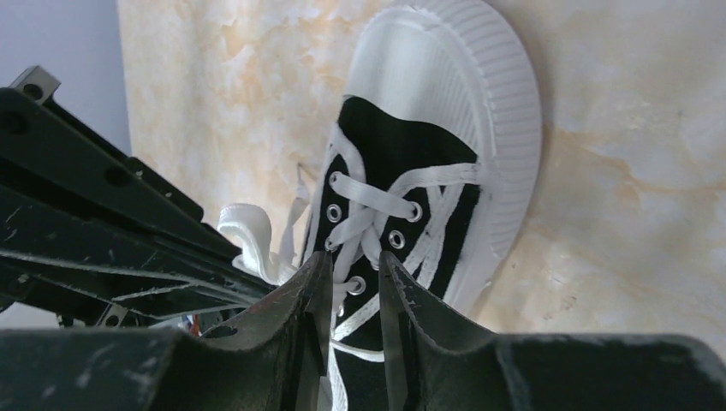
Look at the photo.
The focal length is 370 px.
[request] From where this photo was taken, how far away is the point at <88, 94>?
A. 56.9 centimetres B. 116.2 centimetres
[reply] A.
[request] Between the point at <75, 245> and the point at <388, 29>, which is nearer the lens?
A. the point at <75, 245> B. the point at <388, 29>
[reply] A.
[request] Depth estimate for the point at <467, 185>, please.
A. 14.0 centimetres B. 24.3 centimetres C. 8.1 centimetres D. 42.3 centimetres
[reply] A.
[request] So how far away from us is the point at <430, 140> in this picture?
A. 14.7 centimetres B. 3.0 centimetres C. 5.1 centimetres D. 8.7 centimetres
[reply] A.
